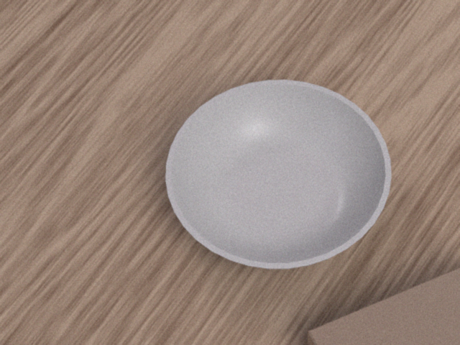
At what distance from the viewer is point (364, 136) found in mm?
666

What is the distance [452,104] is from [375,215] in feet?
0.344

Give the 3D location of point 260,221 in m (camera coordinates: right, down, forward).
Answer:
(0.016, 0.025, 0.661)

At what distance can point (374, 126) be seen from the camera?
2.169 feet

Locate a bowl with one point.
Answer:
(278,174)

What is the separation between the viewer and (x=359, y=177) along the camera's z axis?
0.664 m

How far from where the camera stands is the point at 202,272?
2.136 ft

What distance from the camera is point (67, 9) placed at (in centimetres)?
75.3

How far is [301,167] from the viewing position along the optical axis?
2.226 feet

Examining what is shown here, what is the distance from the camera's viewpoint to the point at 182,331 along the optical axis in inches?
24.91

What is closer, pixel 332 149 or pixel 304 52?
pixel 332 149

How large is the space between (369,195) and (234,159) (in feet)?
0.255

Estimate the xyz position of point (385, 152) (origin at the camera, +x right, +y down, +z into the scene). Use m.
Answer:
(0.080, -0.011, 0.652)

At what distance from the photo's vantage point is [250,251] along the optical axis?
0.645 m

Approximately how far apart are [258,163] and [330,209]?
0.158 feet

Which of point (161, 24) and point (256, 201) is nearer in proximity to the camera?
point (256, 201)

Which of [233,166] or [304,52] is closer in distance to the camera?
[233,166]

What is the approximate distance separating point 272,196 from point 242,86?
6.2cm
